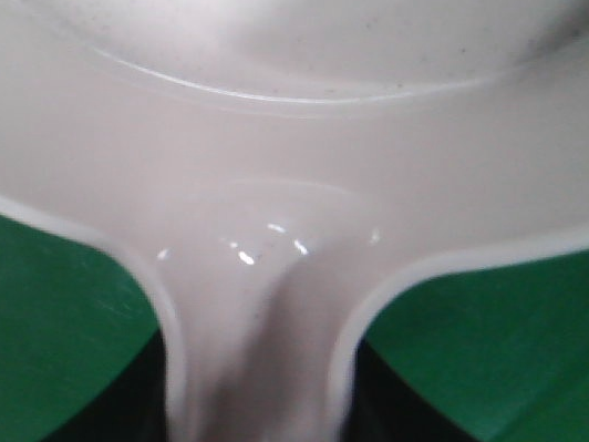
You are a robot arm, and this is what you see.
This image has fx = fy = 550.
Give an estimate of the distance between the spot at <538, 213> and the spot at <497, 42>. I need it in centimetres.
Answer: 4 cm
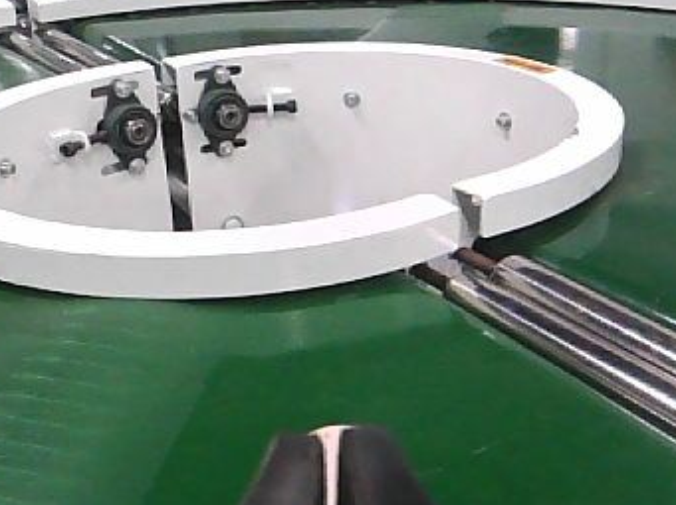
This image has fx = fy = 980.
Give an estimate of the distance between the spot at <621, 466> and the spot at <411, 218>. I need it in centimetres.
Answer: 24 cm
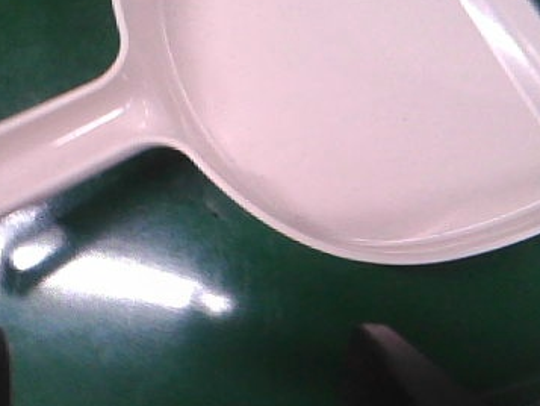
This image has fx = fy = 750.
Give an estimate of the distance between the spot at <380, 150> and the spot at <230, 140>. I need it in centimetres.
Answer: 6 cm
